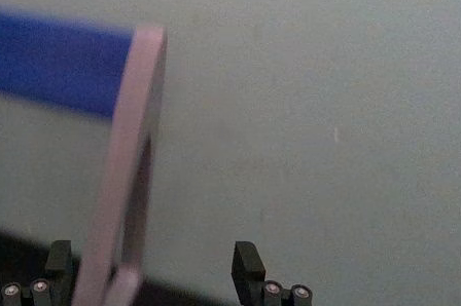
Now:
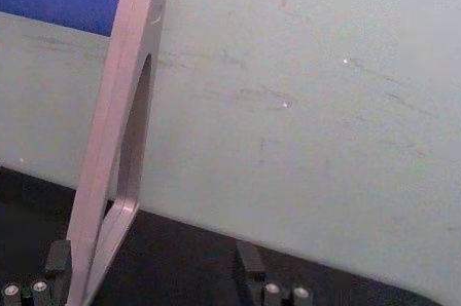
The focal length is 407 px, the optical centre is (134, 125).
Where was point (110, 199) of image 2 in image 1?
[115, 267]
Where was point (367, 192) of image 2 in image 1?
[369, 258]
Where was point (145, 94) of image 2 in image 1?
[147, 167]
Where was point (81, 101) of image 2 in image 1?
[88, 171]
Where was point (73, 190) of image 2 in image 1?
[80, 259]
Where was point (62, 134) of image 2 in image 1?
[69, 203]
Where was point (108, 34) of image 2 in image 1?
[111, 115]
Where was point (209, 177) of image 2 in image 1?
[212, 244]
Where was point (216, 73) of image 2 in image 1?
[214, 144]
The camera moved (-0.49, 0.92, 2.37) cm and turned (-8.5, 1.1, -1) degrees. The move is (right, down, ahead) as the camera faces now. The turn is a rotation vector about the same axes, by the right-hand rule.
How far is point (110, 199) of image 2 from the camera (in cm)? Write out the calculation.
Match in image 1: (115, 267)
Lens distortion: small
Without the rotation = (115, 267) rotated by (8.5, -1.1, 1) degrees = (106, 202)
Parallax in x = 106 - 110 = -4 px, too small to triangulate
Depth ≈ 44.7 cm
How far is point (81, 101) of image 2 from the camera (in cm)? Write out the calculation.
Match in image 1: (88, 171)
Lens distortion: small
Without the rotation = (88, 171) rotated by (8.5, -1.1, 1) degrees = (80, 110)
Parallax in y = 110 - 101 = 9 px, too small to triangulate
Depth ≈ 43.3 cm
